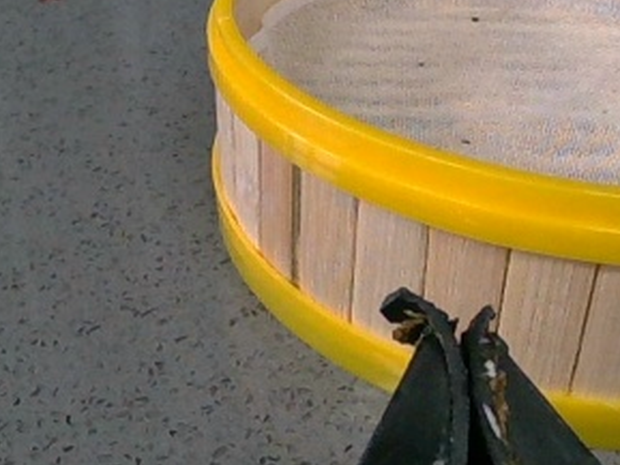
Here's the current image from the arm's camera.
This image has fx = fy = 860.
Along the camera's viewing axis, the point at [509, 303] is 0.18 m out.
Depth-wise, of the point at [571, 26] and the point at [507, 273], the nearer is the point at [507, 273].
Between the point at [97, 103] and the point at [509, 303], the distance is 0.20 m.
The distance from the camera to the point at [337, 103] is 0.27 m.
